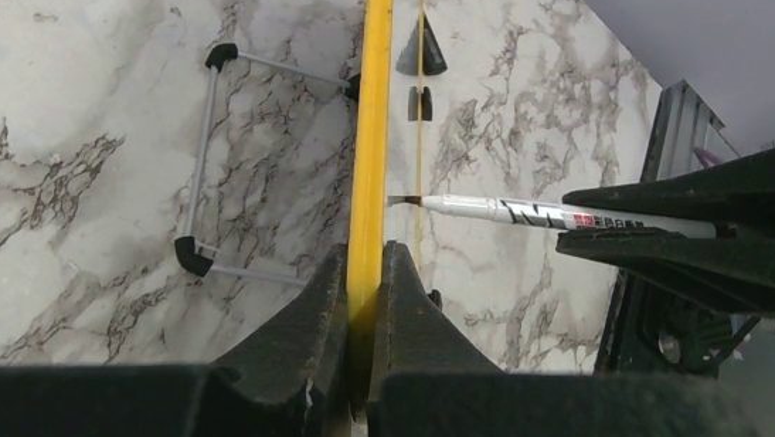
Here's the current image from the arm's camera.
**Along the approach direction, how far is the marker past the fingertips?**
0.060 m.

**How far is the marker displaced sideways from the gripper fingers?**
Right 0.051 m.

